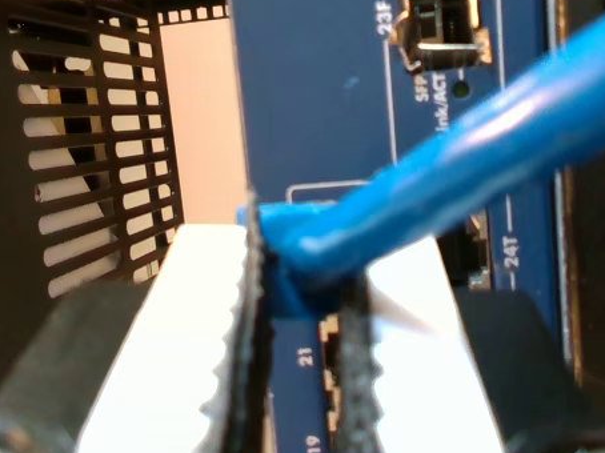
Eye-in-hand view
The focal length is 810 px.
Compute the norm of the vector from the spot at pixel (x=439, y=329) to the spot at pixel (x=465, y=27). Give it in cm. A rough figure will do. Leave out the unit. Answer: 6
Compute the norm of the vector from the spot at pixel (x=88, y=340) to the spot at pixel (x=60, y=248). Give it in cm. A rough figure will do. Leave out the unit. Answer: 36
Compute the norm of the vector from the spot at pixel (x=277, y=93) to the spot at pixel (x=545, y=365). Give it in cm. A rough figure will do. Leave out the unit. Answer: 7
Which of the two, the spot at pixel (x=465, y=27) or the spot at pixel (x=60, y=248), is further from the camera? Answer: spot at pixel (x=60, y=248)
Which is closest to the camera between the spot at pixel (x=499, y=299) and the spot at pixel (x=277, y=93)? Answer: spot at pixel (x=499, y=299)
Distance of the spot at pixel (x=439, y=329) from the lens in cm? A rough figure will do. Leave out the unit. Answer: 9
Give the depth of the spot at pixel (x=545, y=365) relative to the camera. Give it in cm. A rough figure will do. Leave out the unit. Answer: 8
